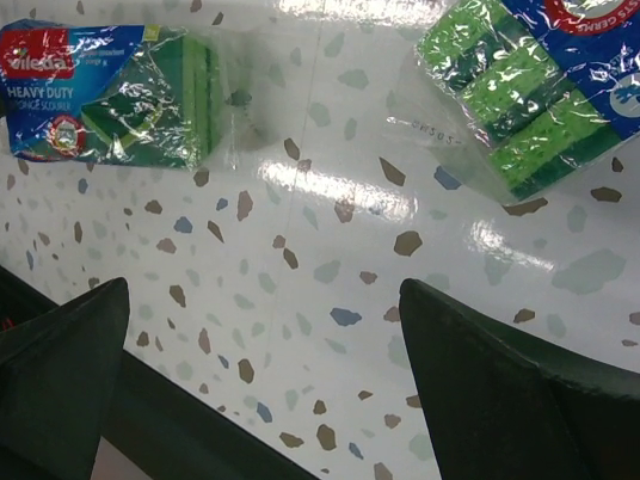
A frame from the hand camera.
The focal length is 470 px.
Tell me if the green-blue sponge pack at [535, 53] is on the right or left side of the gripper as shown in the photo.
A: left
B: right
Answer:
B: right
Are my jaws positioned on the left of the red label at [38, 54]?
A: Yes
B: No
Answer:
B: No
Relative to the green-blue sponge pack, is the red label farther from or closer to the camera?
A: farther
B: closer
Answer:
A: farther
